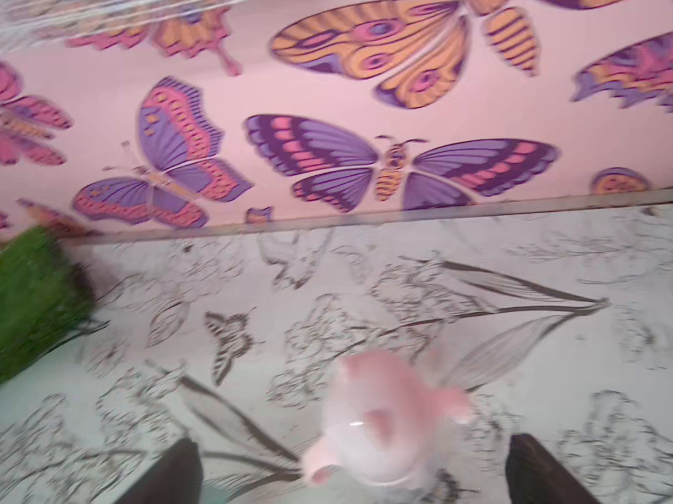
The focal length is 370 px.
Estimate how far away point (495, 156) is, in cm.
46.2
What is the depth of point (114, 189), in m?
0.55
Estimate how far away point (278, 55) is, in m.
0.39
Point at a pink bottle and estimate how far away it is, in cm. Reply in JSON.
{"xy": [383, 411], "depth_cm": 19.5}
